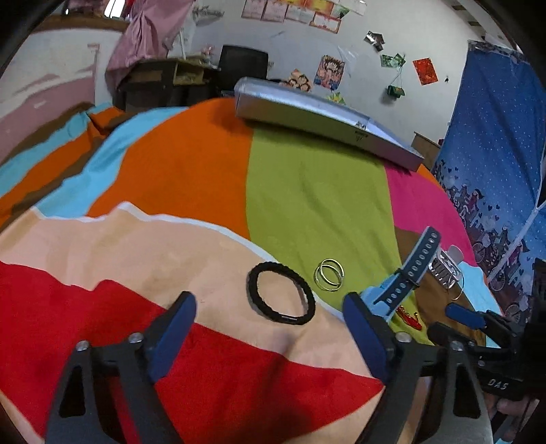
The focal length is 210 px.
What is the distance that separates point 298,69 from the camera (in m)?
1.53

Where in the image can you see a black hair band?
(279,293)

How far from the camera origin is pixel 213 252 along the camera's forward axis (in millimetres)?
149

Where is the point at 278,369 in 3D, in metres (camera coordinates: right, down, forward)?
(0.006, 0.080, 0.109)

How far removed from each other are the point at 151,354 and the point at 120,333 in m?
0.04

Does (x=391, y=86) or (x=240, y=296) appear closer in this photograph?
(x=240, y=296)

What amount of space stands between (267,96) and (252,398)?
496 millimetres

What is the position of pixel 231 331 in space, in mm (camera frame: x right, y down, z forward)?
(-23, 58, 119)

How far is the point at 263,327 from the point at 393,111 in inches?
99.94

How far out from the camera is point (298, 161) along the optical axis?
0.26m

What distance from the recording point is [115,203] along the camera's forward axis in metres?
0.17

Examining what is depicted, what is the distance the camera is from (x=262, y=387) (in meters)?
0.10

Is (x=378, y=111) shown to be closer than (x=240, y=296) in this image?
No

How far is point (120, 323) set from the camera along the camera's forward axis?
87 millimetres

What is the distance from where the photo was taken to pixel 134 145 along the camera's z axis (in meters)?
0.23

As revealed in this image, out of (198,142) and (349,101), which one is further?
(349,101)

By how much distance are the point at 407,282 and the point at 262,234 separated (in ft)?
0.44

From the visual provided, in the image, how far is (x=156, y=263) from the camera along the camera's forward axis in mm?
127
